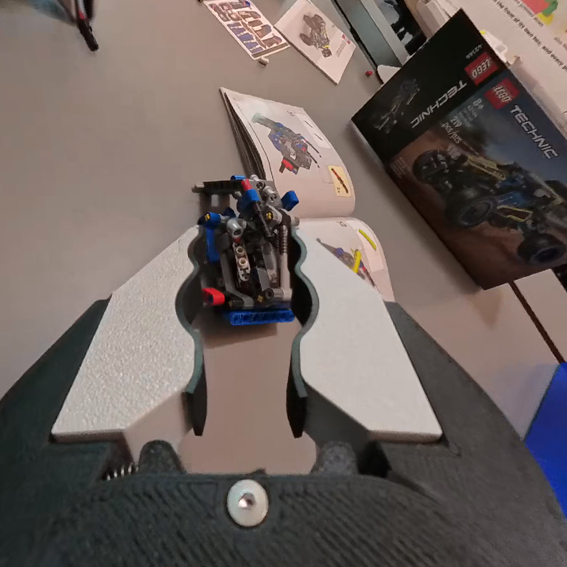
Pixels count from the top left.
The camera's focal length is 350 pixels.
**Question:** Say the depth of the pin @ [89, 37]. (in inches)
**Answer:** 9.1

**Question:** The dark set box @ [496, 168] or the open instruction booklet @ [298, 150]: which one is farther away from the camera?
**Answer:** dark set box

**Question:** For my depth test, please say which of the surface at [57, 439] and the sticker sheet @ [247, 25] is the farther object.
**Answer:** sticker sheet @ [247, 25]

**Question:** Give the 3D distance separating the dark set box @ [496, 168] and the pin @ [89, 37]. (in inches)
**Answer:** 15.0

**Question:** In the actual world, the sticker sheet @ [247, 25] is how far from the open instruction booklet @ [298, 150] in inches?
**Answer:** 7.4

